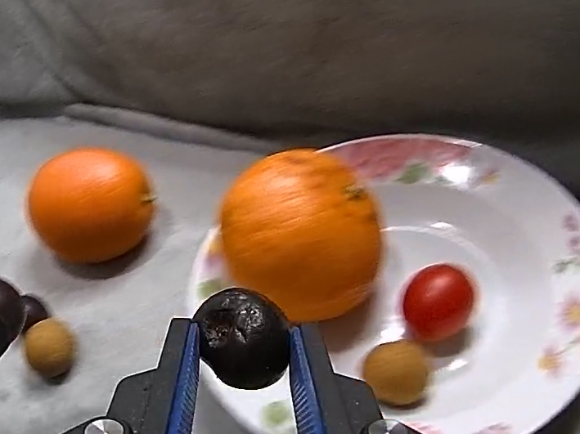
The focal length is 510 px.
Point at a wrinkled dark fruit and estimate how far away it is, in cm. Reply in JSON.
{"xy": [242, 338], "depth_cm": 11.5}
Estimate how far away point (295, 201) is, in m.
0.185
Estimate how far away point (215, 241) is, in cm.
23.2
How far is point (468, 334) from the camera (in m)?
0.189
